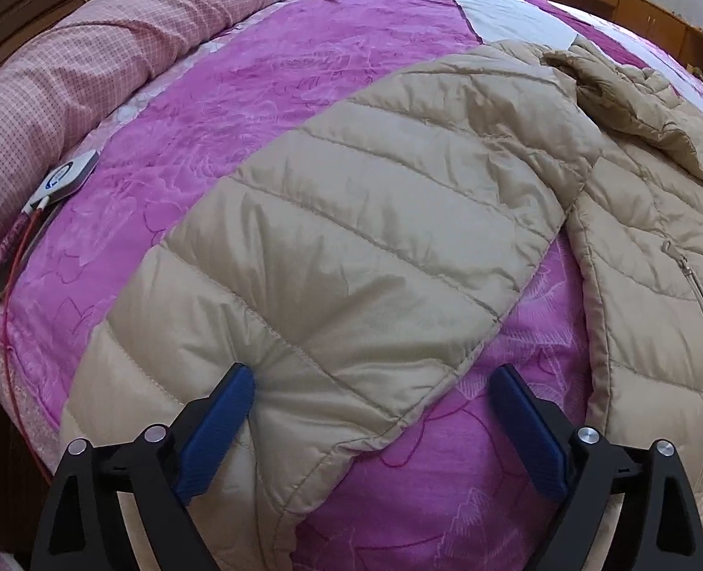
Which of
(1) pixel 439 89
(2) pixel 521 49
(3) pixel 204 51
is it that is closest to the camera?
(1) pixel 439 89

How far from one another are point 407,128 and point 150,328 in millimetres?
158

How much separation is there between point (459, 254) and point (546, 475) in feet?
0.265

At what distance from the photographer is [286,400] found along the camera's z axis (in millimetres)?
96

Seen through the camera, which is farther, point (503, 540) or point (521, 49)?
point (521, 49)

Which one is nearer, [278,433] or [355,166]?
[278,433]

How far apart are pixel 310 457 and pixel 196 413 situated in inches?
1.43

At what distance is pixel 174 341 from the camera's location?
0.339 ft

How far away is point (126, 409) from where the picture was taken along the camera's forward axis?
9.1 centimetres

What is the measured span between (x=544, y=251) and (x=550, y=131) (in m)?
0.066

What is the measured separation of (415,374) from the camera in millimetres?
92

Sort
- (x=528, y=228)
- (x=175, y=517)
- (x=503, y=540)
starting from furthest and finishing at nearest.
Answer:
(x=528, y=228)
(x=503, y=540)
(x=175, y=517)

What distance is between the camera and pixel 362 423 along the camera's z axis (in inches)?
3.46

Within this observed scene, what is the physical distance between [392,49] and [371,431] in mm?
370

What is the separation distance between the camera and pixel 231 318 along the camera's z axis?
0.109m

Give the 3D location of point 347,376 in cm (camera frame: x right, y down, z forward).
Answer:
(-0.1, 2.8, 9.5)

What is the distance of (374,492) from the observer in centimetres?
8.5

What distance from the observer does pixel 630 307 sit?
3.41 inches

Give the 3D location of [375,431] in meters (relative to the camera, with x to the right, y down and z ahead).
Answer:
(0.007, 0.044, 0.087)

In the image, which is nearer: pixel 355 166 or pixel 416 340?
pixel 416 340

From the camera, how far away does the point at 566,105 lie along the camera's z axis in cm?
11.8

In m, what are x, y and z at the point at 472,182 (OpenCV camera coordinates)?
(0.056, -0.048, 0.134)

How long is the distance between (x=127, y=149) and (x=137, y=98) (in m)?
0.194
